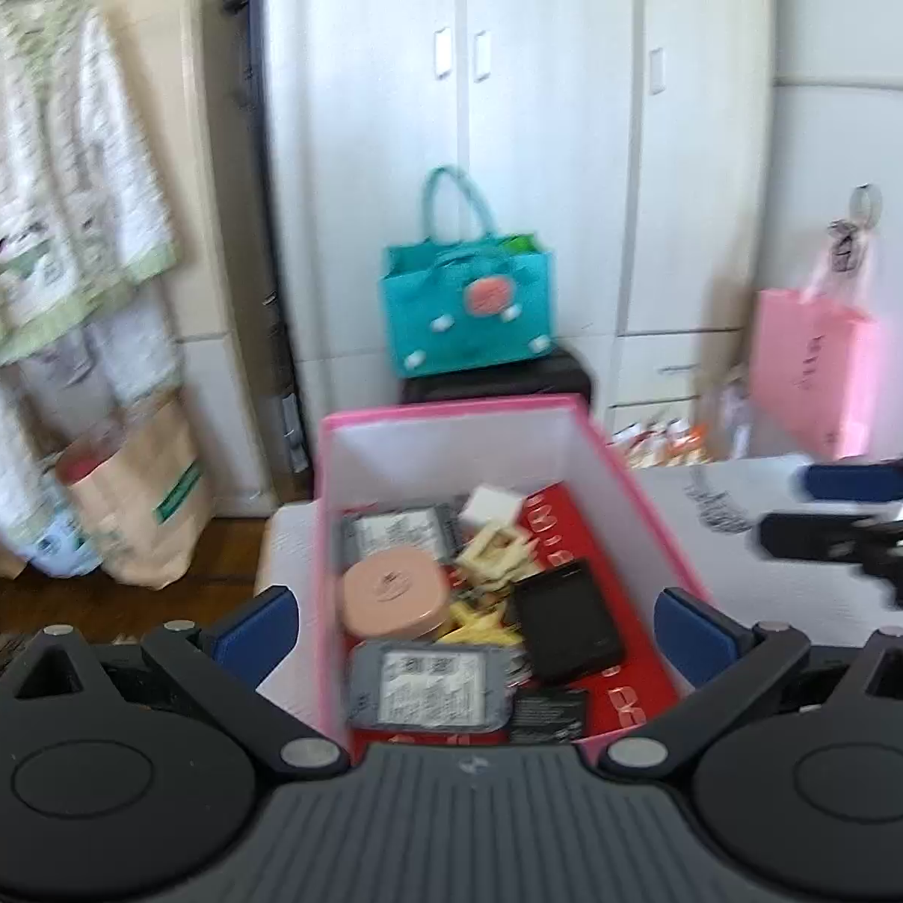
So how far away from us is the pink paper bag at (814,374) in this picture?
Answer: ~94.0 cm
Let's figure out how wide the black phone at (565,619) is.
Answer: ~6.3 cm
The pink box at (657,524) and the cream clip at (496,558): which is further from the camera?
Answer: The cream clip
Range to the round peach case at (393,595)?
Answer: ~37.5 cm
Could you tell me how far apart the gray drive at (429,686) and the white patterned cloth at (836,621) really are?
Answer: ~34.4 cm
